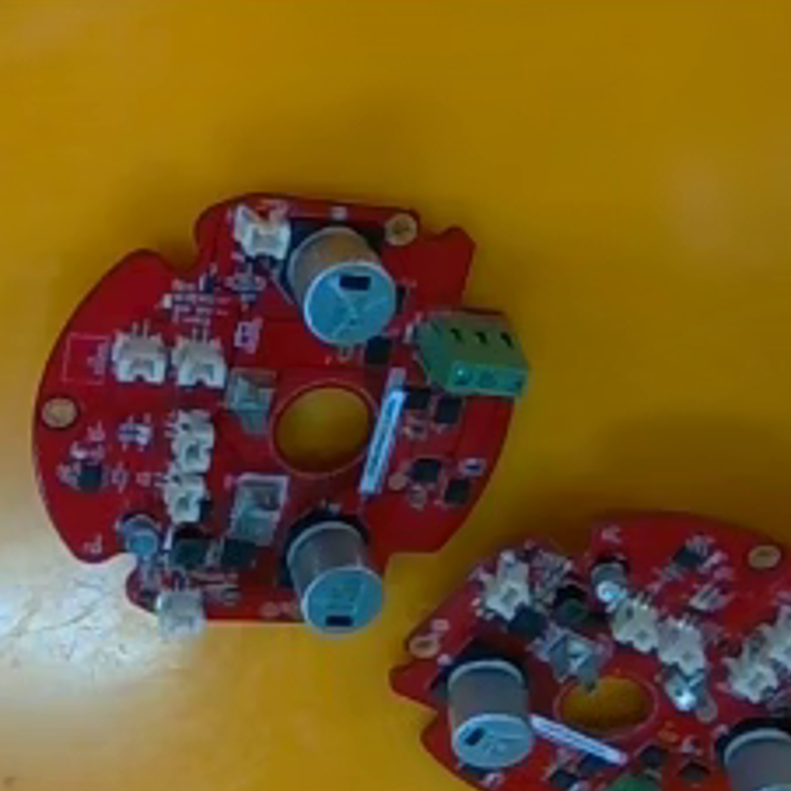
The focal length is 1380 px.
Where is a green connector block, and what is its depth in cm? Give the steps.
Position in the image: (460, 355)
Endpoints: (421, 355), (523, 355)
Size in pixels = 523 - 421 = 102 px
Actual size ≈ 1.8 cm
Distance from the camera = focal length · actual size / size in pixels = 1380 · 1.8 / 102 = 24.4 cm
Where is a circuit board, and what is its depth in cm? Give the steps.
Position in the image: (162, 414)
Endpoints: (36, 413), (509, 413)
Size in pixels = 509 - 36 = 473 px
Actual size ≈ 9.0 cm
Distance from the camera = focal length · actual size / size in pixels = 1380 · 9.0 / 473 = 26.3 cm
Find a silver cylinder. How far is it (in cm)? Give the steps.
Position in the image: (330, 572)
Endpoints: (317, 523), (352, 629)
Size in pixels = √((352 - 317)² + (629 - 523)²) = 112 px
Actual size ≈ 2.1 cm
Distance from the camera = focal length · actual size / size in pixels = 1380 · 2.1 / 112 = 25.9 cm
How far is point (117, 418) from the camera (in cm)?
25.0
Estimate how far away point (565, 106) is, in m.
0.24
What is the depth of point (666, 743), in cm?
29.2
